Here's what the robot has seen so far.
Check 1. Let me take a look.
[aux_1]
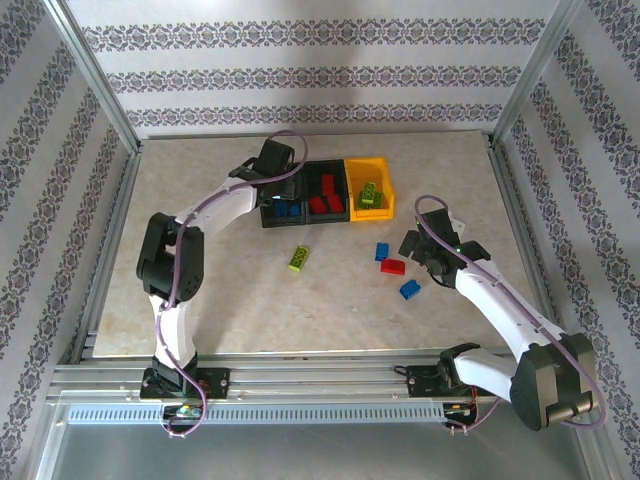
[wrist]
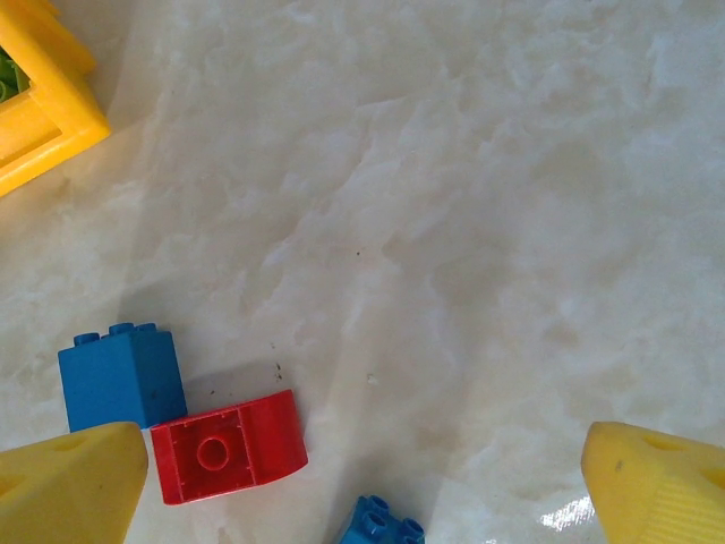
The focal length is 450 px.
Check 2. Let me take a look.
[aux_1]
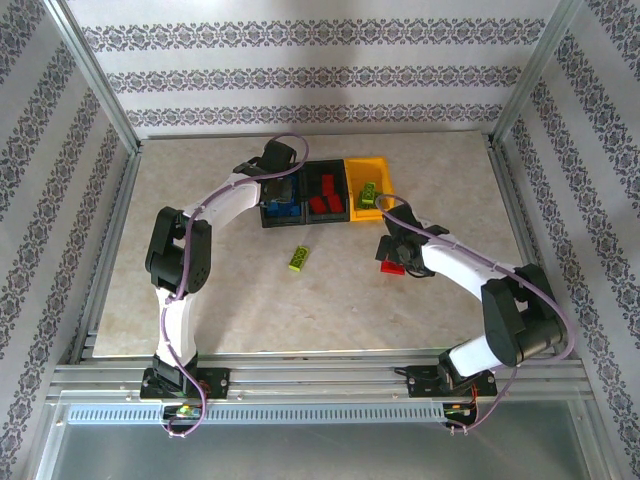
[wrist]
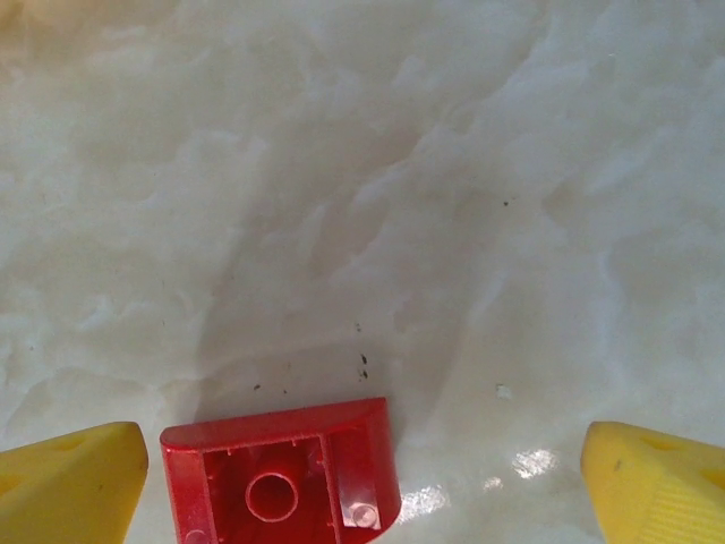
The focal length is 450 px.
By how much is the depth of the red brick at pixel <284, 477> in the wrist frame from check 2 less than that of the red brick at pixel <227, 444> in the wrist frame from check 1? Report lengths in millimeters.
66mm
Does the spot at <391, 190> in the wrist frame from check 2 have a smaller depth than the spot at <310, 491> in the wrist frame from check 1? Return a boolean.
true
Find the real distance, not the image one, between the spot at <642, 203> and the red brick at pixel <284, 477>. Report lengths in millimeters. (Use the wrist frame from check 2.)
126mm
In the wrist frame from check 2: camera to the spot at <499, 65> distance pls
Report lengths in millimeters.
128mm
